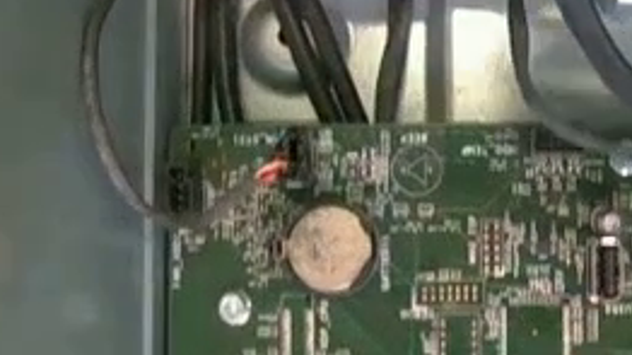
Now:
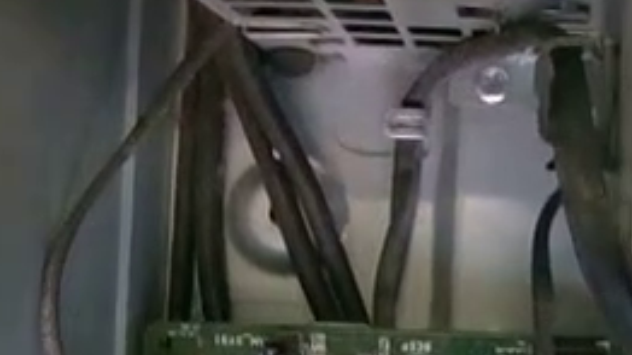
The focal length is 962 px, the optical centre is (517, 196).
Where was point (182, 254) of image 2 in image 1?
[201, 76]
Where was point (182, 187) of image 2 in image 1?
[199, 16]
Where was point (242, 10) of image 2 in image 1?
out of view
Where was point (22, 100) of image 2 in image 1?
out of view
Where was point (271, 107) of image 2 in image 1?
out of view
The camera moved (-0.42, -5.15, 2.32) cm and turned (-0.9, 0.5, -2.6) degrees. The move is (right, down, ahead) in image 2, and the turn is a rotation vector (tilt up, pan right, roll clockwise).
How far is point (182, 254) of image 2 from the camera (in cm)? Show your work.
In image 1: (201, 76)
Lens distortion: small
Corrected for the turn = (201, 76) rotated by (0.9, -0.5, 2.6) degrees = (197, 46)
Disparity in y = 46 - 254 = -208 px
Pixels from centre = 46 - 196 = -150 px
Depth = (focal length · move down - pixels from centre · move ahead) / disparity = (962 · (-5.15) - (-150) · 2.32) / (-208) = (-4954.3 - (-348)) / (-208) = -4606.3 / (-208) = 22.1 cm
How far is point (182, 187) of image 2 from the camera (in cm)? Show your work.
In image 1: (199, 16)
Lens distortion: small
Corrected for the turn = (199, 16) rotated by (0.9, -0.5, 2.6) degrees = (198, -15)
Disparity in y = -15 - 187 = -202 px
Pixels from centre = -15 - 196 = -211 px
Depth = (focal length · move down - pixels from centre · move ahead) / disparity = (962 · (-5.15) - (-211) · 2.32) / (-202) = (-4954.3 - (-489.52)) / (-202) = -4464.78 / (-202) = 22.1 cm
